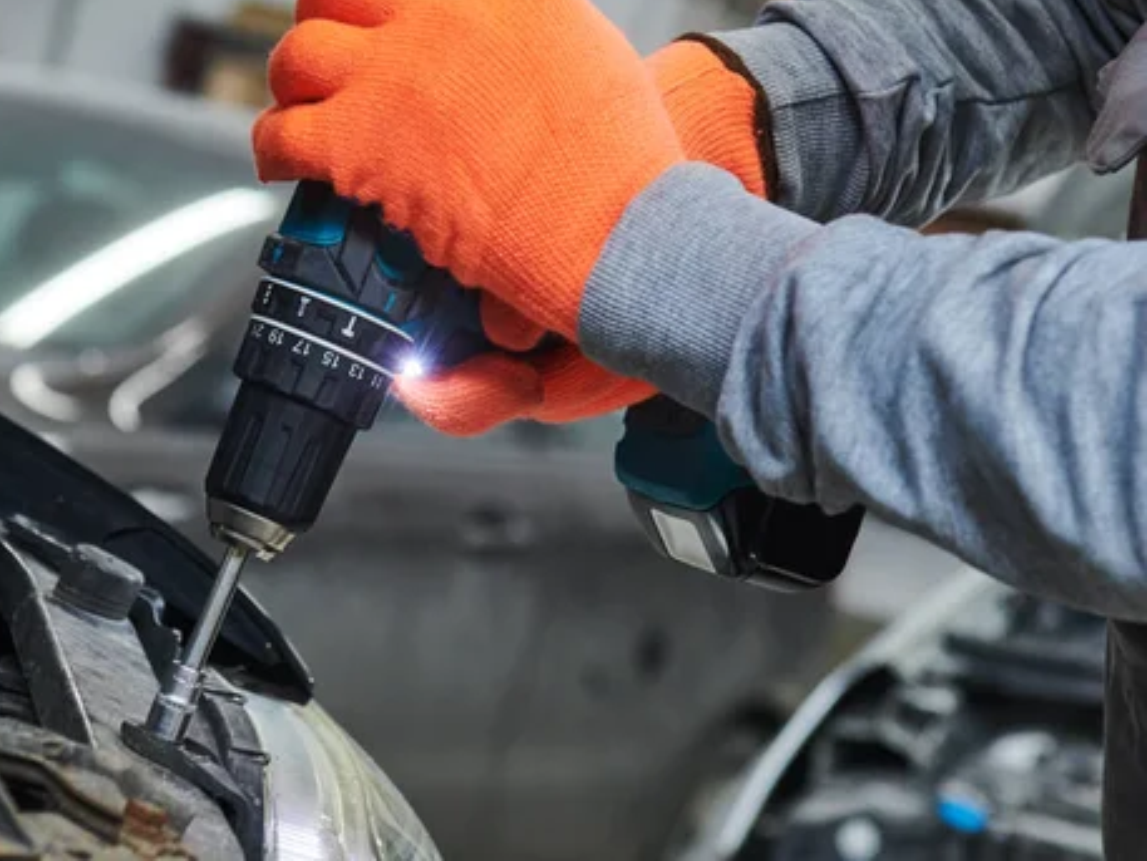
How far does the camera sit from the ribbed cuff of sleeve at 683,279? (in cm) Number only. 119
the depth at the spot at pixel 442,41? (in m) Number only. 1.25
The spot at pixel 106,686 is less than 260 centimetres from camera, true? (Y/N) Y
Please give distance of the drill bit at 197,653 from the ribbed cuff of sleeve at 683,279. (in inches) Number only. 9
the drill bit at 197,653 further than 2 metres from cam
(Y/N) N
